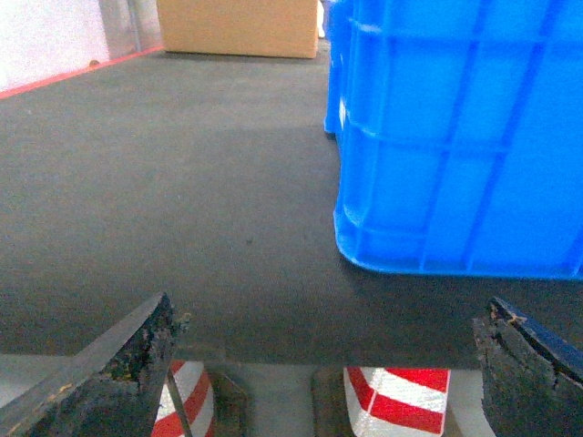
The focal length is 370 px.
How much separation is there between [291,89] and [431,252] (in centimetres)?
57.4

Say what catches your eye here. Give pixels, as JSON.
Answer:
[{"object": "tan carton", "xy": [237, 26]}]

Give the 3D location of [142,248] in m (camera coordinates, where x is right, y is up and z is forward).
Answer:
(-0.111, -0.016, 0.258)

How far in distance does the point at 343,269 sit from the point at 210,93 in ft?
1.782

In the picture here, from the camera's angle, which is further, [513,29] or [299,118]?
[299,118]

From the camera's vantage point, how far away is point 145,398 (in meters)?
0.079

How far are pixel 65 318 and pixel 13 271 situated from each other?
61 millimetres

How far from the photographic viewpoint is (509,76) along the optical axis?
0.168 m

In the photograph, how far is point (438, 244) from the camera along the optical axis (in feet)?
0.732

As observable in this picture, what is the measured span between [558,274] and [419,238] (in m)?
0.094

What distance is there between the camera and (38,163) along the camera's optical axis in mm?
381

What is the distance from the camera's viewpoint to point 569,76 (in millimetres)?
166

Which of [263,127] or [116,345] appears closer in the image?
[116,345]

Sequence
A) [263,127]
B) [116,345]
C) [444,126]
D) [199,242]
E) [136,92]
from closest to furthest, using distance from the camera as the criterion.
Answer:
1. [116,345]
2. [444,126]
3. [199,242]
4. [263,127]
5. [136,92]

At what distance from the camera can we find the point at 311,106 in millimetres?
598

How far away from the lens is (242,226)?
0.928 ft

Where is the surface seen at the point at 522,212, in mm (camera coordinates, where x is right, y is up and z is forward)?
(126, 8, 207)

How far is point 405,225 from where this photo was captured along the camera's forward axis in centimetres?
21.7
